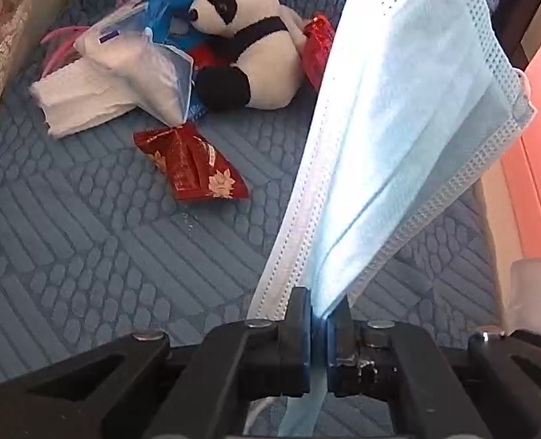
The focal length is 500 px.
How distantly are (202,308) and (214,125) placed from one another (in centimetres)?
13.8

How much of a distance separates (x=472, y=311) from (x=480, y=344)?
22.5cm

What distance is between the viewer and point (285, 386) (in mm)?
101

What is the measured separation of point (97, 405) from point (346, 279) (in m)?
0.072

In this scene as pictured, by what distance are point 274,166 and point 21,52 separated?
0.207m

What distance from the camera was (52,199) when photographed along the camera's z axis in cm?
27.9

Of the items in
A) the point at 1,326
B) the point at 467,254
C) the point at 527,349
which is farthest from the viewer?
the point at 467,254

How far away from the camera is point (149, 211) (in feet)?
0.954

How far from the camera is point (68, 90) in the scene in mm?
307

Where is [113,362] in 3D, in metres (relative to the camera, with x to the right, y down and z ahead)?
(-0.030, 0.027, 0.089)

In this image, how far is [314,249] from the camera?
0.133 m

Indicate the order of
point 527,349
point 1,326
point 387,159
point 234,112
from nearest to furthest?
point 527,349
point 387,159
point 1,326
point 234,112

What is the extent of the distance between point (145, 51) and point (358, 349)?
0.860 ft

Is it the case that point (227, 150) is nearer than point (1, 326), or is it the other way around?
point (1, 326)

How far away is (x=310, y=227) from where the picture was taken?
0.135 meters

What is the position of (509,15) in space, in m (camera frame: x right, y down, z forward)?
(0.198, -0.170, 0.361)

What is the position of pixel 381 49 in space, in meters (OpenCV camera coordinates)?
(0.026, -0.041, 0.114)

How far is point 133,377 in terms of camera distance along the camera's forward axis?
8.1 cm

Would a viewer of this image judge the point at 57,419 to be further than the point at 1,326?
No

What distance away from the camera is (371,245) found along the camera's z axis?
124 mm

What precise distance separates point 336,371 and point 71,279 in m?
0.194

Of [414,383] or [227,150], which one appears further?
[227,150]

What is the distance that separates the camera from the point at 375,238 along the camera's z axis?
124 millimetres
